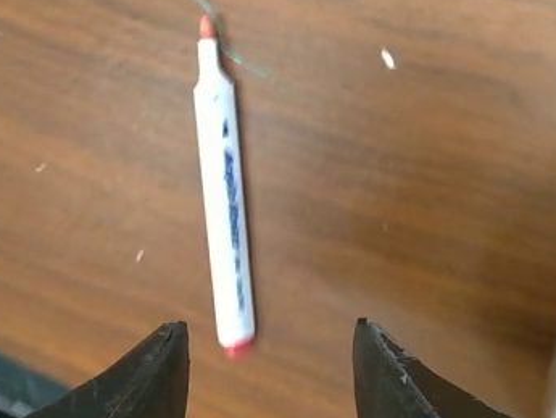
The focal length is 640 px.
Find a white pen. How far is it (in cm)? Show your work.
Position in the image: (213, 96)
Opposite edges: (207, 16), (238, 355)
Size in pixels = sqrt((238 - 207)^2 + (355 - 16)^2) = 340 px
Physical size: about 11.2 cm
Distance = focal length * physical size / size in pixels = 640 * 11.2 / 340 = 21.1 cm
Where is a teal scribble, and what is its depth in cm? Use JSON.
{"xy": [205, 4], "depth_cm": 19.5}
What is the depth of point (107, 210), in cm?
23.1
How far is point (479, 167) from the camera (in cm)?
18.6
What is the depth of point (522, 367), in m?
0.202
